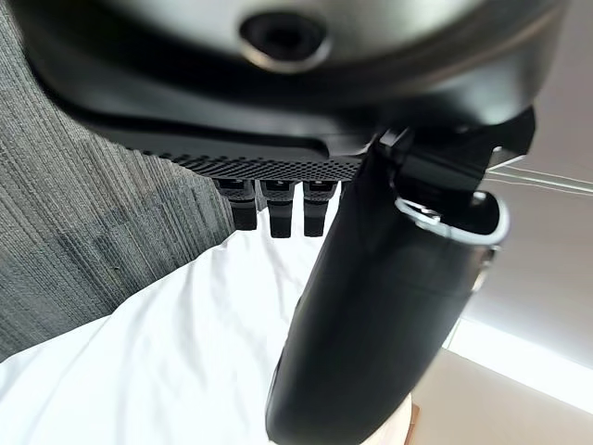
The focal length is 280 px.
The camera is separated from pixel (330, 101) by 55 mm.
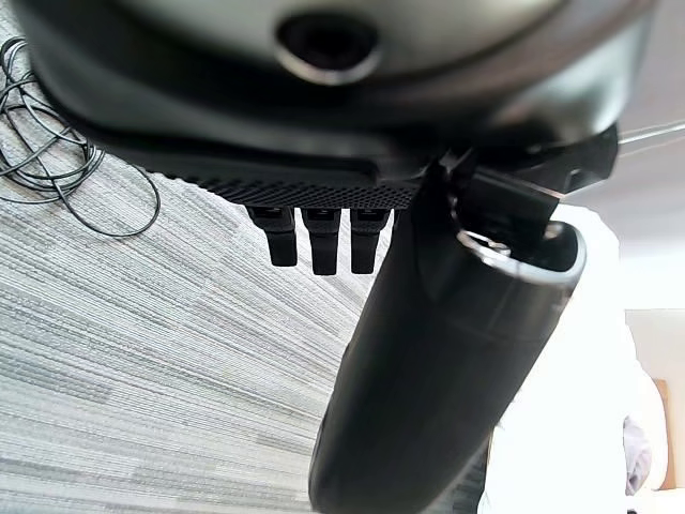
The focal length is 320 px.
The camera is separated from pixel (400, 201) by 90 mm.
